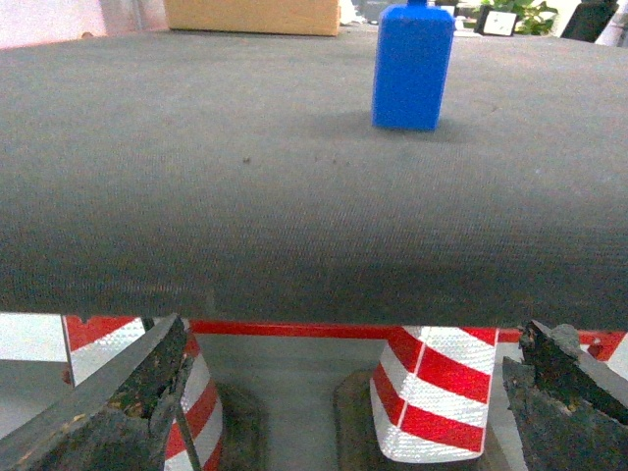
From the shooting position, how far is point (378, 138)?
271 millimetres

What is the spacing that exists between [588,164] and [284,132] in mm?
198

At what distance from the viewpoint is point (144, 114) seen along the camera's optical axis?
0.311 meters

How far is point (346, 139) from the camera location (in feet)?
0.880

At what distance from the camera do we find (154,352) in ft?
0.275

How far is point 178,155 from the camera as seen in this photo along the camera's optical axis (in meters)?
0.236

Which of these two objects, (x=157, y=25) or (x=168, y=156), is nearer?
(x=168, y=156)

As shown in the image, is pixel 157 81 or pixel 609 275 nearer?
pixel 609 275

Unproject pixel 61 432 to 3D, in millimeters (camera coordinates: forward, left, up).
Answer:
(60, 40, -29)

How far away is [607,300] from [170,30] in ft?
3.837

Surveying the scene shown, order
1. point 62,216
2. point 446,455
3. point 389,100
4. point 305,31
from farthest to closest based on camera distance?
point 305,31, point 446,455, point 389,100, point 62,216

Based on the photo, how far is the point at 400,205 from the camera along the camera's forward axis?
20.4 centimetres

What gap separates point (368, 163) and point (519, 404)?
0.166 metres

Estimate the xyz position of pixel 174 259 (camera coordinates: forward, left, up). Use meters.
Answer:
(0.195, 0.073, -0.007)

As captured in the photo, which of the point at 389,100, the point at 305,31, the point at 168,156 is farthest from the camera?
the point at 305,31

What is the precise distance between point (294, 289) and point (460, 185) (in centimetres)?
10.7

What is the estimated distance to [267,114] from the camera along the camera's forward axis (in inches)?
12.66

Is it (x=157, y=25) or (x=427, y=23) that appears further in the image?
(x=157, y=25)

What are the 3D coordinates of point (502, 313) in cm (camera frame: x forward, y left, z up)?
(20.8, -9.5, -3.6)

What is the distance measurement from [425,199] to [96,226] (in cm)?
16.6

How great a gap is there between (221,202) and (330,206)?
54 millimetres

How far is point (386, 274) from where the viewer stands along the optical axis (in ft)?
0.646

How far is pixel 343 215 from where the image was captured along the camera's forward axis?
7.81 inches
